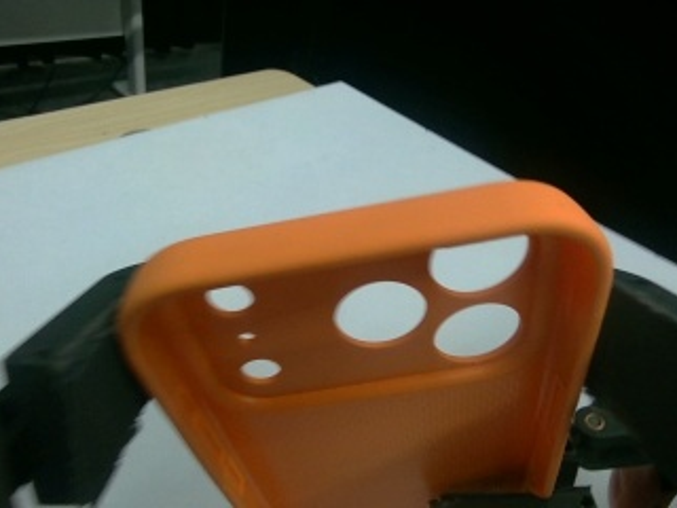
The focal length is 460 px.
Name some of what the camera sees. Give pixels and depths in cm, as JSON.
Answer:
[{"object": "case", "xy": [377, 403], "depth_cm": 9.1}]

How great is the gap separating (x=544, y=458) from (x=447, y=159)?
15.11 inches

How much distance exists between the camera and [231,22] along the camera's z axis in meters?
1.42

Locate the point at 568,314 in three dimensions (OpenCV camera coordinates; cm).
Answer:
(3.9, 1.0, 7.8)

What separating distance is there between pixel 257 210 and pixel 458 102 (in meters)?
0.77

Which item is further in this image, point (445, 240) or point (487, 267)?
point (487, 267)

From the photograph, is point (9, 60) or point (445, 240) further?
point (9, 60)

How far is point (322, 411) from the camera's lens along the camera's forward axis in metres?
0.09

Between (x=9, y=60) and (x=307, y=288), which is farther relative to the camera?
(x=9, y=60)

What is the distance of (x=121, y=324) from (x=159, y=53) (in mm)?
2432

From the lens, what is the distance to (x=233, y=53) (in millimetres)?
1481

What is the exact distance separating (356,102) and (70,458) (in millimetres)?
491

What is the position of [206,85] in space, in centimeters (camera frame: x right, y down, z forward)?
(-14.9, -18.9, 51.2)

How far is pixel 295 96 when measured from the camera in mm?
485

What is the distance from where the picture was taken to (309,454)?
10.0 cm

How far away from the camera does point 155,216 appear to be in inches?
12.04

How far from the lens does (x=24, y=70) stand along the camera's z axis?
172.1 centimetres

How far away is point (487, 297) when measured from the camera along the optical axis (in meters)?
0.08
